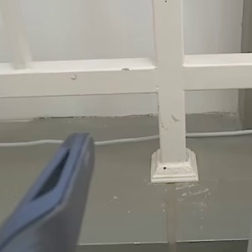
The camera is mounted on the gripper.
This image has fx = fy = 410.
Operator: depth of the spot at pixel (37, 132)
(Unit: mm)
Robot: 813 mm
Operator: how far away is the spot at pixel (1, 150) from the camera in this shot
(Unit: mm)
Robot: 759 mm
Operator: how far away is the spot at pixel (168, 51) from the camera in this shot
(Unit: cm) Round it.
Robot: 54 cm
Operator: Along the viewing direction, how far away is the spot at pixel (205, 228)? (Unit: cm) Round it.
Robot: 54 cm
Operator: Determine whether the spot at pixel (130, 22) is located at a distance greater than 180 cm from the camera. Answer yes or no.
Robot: no
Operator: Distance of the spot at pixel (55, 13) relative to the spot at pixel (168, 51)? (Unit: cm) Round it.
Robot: 33 cm
